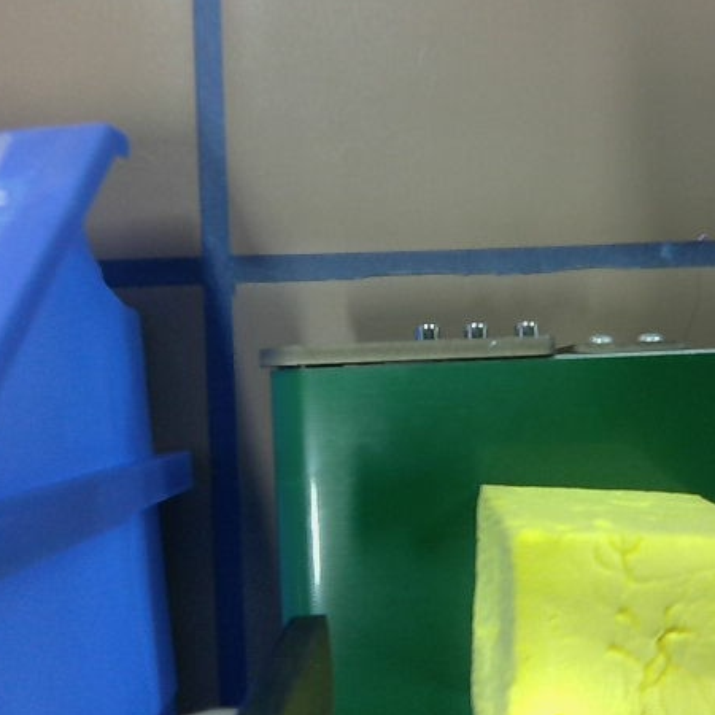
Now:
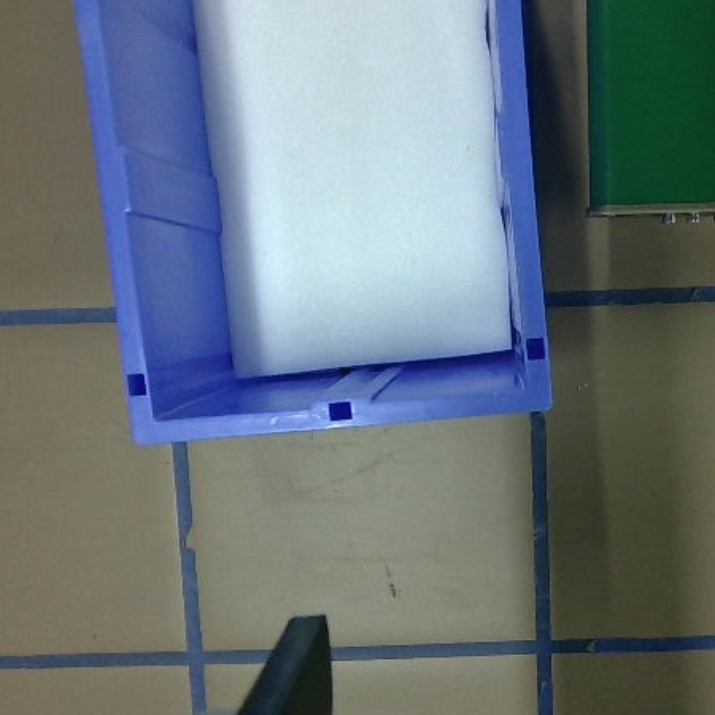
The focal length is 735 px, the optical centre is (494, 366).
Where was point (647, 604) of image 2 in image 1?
out of view
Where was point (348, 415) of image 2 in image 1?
out of view
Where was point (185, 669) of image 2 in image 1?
out of view
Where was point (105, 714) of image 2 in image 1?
out of view
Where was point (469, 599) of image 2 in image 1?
out of view
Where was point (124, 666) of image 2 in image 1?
out of view
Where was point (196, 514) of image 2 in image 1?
out of view
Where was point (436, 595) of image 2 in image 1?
out of view
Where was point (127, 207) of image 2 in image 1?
out of view
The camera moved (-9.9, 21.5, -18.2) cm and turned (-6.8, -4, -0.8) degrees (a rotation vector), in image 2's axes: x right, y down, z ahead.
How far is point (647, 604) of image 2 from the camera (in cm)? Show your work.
Match in image 1: out of view, so can't triangulate
Depth ≈ 42.6 cm
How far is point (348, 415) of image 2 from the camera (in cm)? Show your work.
Match in image 1: out of view, so can't triangulate
Depth ≈ 29.4 cm
